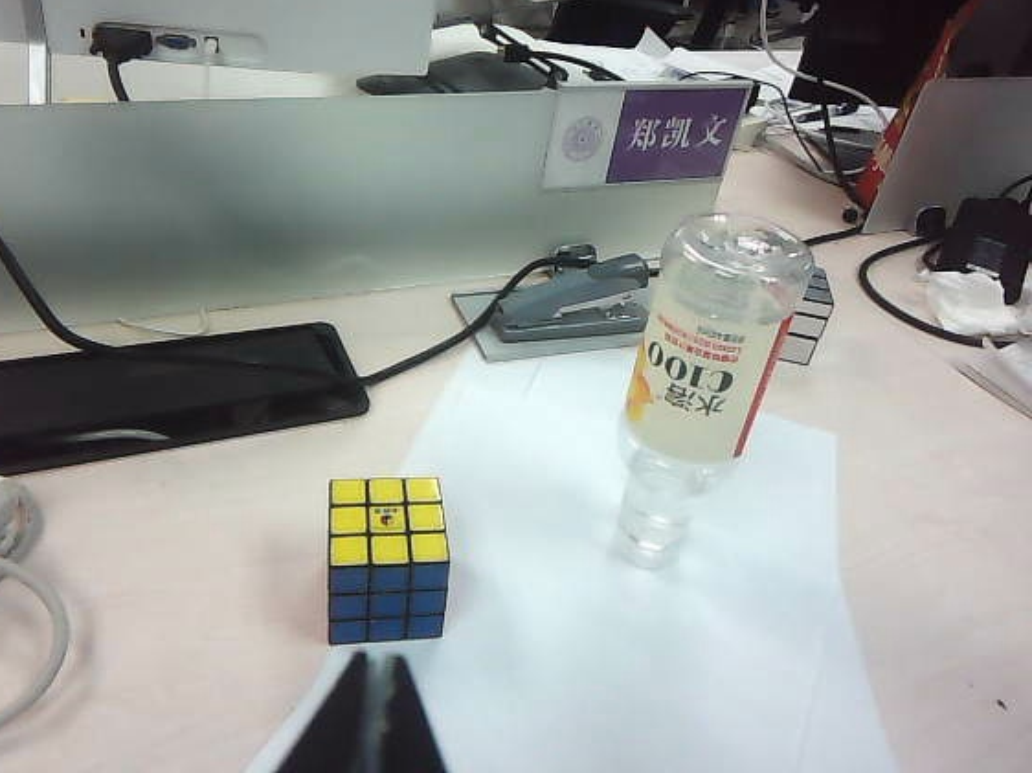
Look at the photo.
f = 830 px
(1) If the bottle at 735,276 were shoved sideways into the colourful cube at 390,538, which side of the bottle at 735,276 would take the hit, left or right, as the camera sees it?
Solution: left
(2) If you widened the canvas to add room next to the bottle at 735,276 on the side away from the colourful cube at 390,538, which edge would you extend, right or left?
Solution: right
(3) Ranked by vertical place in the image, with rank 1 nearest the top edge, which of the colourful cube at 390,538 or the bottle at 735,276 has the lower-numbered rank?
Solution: the bottle
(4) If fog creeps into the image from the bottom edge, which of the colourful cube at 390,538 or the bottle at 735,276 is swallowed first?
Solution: the colourful cube
